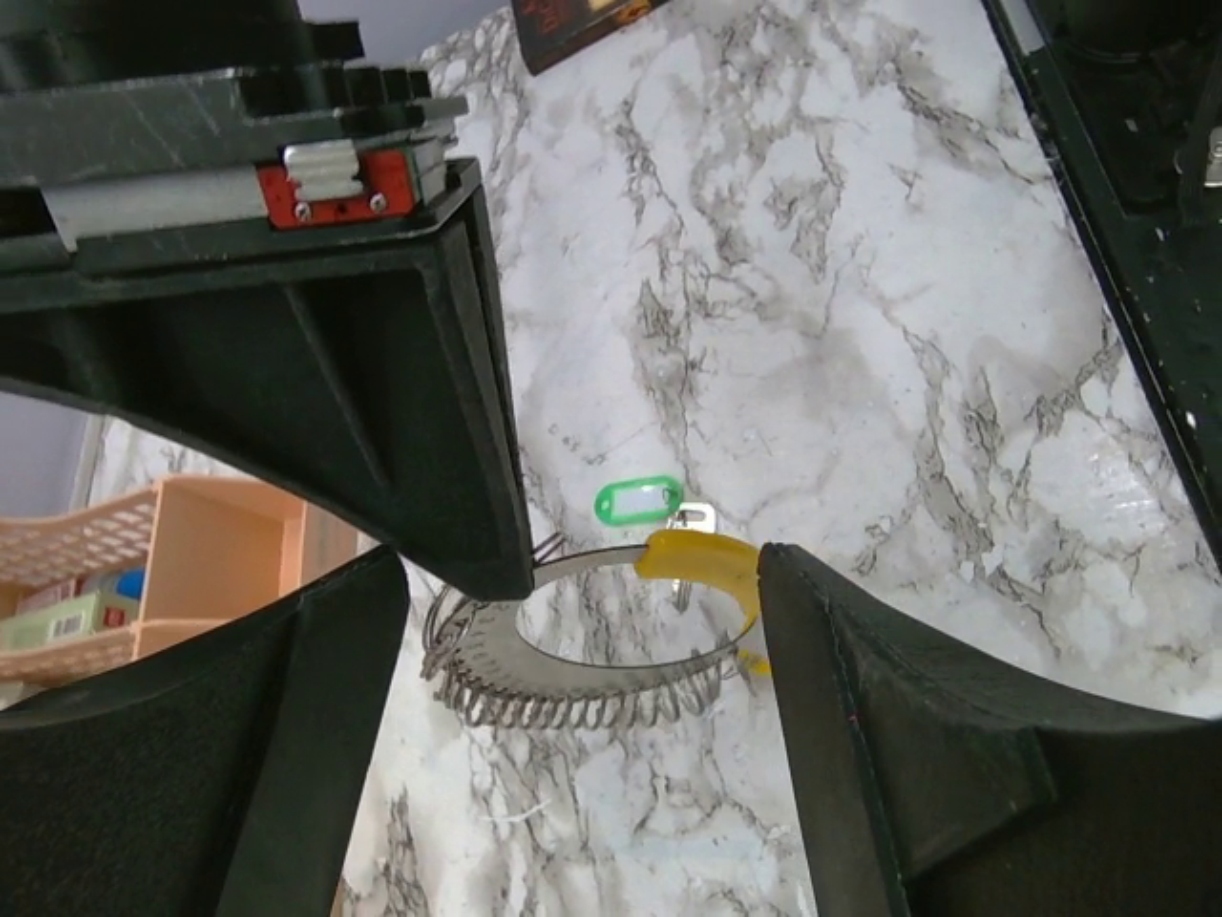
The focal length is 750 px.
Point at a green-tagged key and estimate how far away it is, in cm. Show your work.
Location: (634, 501)
Edge pixels: (594, 506), (683, 495)
Apparent span = sqrt((683 - 594)^2 + (506 - 495)^2) = 90 px
Physical span: about 4.9 cm
Distance from the camera = focal length * physical span / apparent span = 750 * 4.9 / 90 = 40.8 cm
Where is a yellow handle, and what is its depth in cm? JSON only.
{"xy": [718, 562], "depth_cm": 20.2}
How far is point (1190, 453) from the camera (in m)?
0.289
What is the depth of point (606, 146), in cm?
47.8
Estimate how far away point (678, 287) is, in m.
0.418
